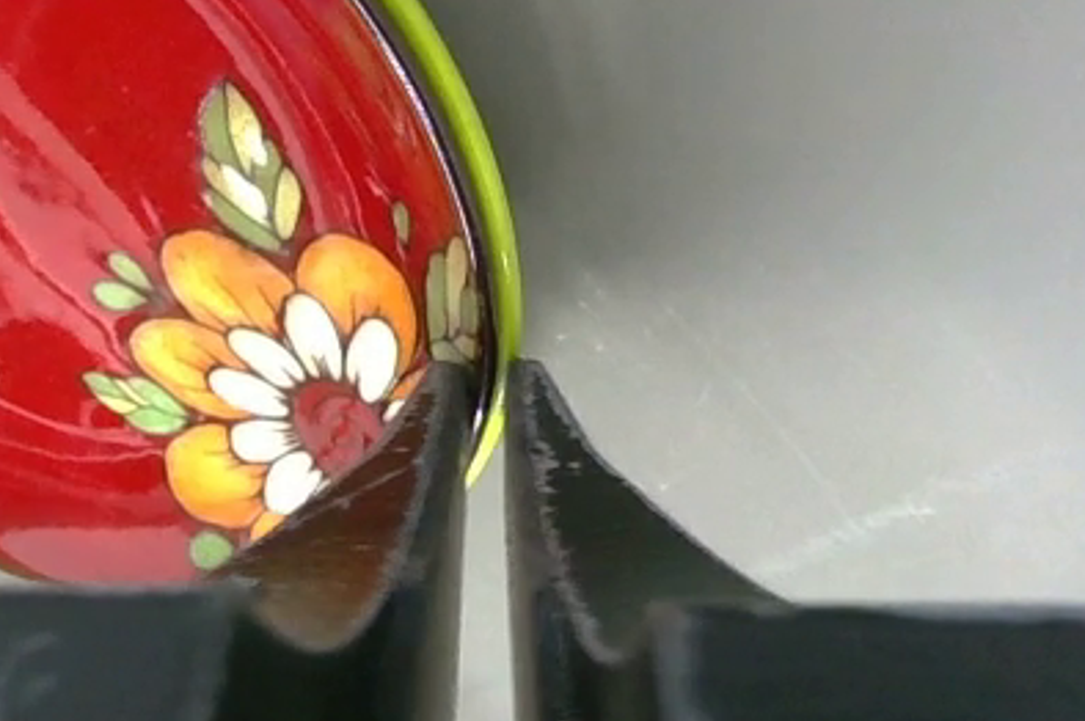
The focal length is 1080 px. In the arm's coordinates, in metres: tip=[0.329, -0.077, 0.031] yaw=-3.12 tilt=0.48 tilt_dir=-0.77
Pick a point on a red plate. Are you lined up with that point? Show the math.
Red plate: pixel (48, 188)
Spot straight below the gripper: (530, 313)
Gap right in the image ≈ -0.073 m
Gap up in the image ≈ 0.016 m
Image right, in the arm's axes = (cos(yaw), sin(yaw)) = (cos(-3.12), sin(-3.12)) = (-1.000, -0.022)
Image up, in the arm's axes = (-sin(yaw), cos(yaw)) = (0.022, -1.000)
Move = gap right × image right + gap up × image up = -0.073 × (-1.000, -0.022) + 0.016 × (0.022, -1.000) = (0.073, -0.014) m
New position = tip + move = (0.329, -0.077) + (0.073, -0.014) = (0.402, -0.091) m
Distance to move = √(0.073² + (-0.014)²) = 0.074 m
Lined up (within 0.02 m)? 0.074 ≥ 0.02, so no
